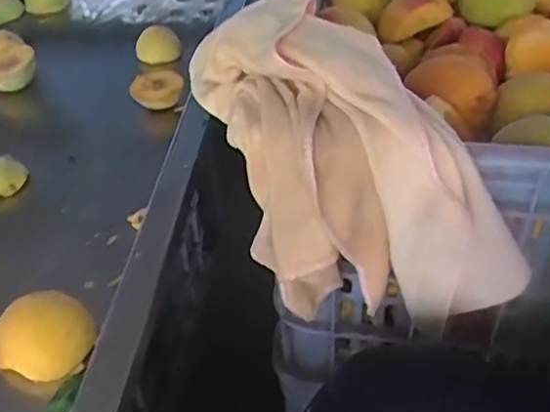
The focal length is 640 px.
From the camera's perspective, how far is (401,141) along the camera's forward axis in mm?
358

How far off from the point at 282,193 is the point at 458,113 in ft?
0.51

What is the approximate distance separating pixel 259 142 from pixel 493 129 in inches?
7.34

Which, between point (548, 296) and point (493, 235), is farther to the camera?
point (548, 296)

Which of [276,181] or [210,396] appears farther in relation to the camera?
[210,396]

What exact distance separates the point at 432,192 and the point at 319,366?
25.9 cm

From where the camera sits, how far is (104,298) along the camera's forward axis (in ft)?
1.70

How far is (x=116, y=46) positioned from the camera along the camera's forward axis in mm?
888

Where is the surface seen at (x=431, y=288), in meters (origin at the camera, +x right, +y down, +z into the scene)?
(0.101, 0.053, 0.412)

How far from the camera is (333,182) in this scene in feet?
1.24

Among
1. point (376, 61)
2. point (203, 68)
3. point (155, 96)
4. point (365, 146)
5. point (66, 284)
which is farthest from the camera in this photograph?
point (155, 96)

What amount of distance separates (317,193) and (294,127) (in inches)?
1.72

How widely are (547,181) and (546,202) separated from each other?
1.6 cm

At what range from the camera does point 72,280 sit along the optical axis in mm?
529

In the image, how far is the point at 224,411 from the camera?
89.2 cm

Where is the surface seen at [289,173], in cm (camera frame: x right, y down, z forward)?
(0.9, -2.0, 38.5)

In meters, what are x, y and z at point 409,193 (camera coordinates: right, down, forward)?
(0.077, -0.007, 0.366)

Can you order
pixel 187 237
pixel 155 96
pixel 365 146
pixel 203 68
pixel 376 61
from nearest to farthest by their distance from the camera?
pixel 365 146 → pixel 376 61 → pixel 203 68 → pixel 155 96 → pixel 187 237

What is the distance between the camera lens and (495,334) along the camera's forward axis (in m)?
0.49

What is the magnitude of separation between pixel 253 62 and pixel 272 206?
0.10 m

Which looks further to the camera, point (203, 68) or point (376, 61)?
point (203, 68)

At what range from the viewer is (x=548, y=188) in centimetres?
38.6

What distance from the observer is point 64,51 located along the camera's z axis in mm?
912
